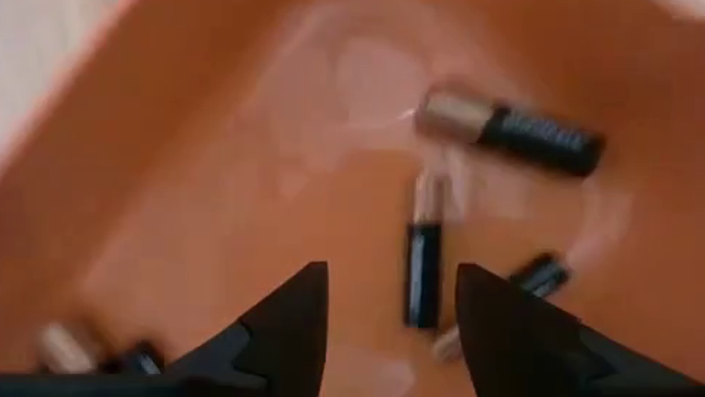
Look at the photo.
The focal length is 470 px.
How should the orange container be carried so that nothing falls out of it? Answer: Keep it level and upright
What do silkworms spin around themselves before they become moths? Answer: A silk cocoon
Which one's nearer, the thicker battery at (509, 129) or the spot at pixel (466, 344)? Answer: spot at pixel (466, 344)
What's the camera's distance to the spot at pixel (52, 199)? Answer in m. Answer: 0.122
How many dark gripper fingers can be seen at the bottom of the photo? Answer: Two
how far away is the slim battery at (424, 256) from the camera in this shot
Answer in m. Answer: 0.134
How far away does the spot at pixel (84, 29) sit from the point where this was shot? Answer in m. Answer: 0.161
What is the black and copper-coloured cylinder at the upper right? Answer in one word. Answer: Battery
